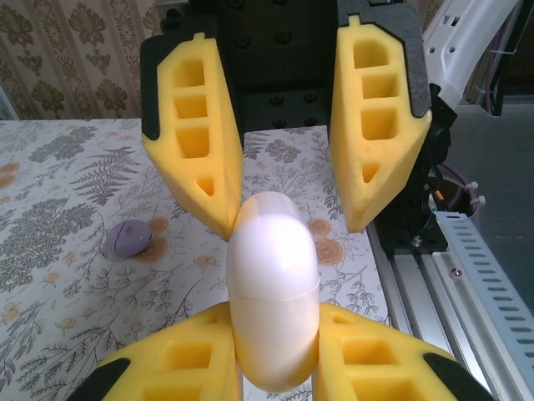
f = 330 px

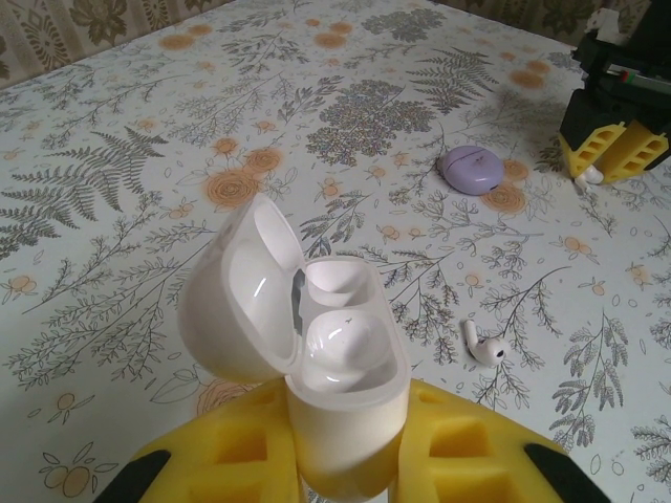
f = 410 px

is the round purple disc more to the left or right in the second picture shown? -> Right
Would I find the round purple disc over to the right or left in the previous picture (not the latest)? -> Left
